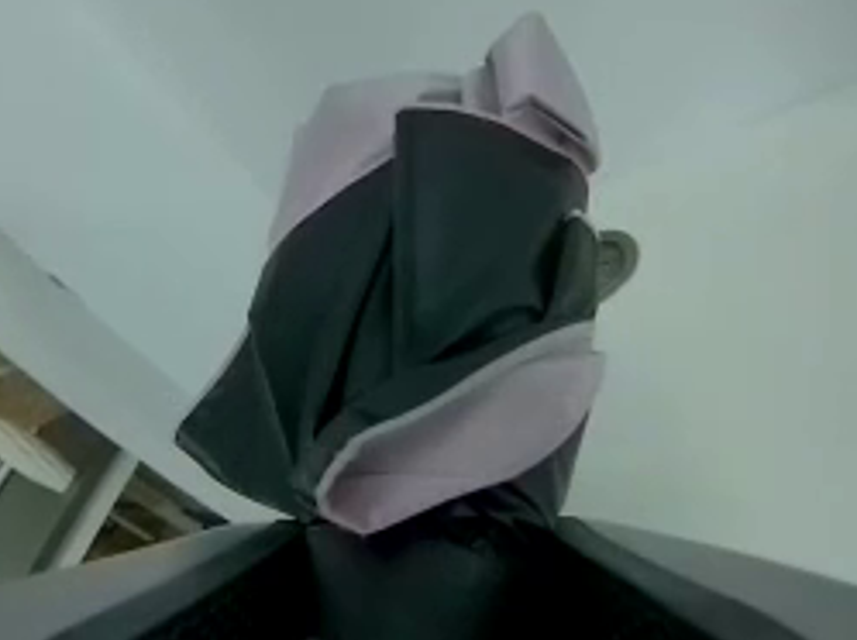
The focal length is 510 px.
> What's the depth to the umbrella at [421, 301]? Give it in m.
0.099 m.
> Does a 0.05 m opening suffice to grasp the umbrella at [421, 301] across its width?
No.
